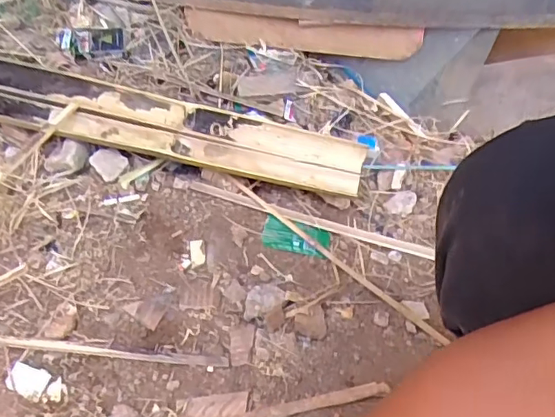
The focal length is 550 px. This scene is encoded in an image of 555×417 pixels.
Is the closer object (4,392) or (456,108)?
(4,392)

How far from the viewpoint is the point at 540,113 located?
3.137 ft

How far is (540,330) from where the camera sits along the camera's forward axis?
279mm

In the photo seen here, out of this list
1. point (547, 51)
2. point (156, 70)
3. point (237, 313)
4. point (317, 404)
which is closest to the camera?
point (317, 404)

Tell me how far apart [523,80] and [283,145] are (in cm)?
42.2

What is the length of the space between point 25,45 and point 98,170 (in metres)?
0.321

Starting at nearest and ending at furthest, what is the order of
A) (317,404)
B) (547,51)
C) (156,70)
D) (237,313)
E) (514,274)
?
(514,274), (317,404), (237,313), (547,51), (156,70)

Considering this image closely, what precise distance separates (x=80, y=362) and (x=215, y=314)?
17.6 centimetres

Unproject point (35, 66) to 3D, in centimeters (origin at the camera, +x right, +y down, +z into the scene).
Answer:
(-40.8, -23.9, 95.6)

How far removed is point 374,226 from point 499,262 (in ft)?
1.733

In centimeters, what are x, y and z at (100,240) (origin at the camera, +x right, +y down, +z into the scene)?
(-25.3, 4.6, 79.6)

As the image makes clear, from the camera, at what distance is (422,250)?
0.811 meters

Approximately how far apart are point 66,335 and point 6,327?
0.283 ft

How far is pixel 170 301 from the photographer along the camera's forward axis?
2.400ft

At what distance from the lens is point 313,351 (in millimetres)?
693

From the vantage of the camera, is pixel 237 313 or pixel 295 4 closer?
pixel 237 313

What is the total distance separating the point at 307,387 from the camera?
2.159 ft

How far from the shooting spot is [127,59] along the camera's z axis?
103.3 centimetres

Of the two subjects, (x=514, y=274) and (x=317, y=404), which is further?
(x=317, y=404)

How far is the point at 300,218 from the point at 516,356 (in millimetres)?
572

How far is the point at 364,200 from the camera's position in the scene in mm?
873

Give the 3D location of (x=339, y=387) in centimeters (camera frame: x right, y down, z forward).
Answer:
(7.7, 22.3, 66.8)

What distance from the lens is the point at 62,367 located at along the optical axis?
691 mm
